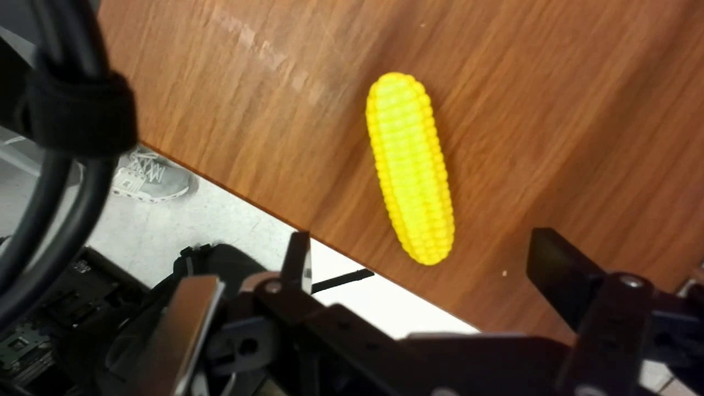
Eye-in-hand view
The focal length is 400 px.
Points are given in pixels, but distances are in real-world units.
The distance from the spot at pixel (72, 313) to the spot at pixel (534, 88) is 111.5 centimeters.
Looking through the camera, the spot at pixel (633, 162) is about 17.9 centimeters away.
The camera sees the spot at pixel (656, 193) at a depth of 18.1 centimeters.
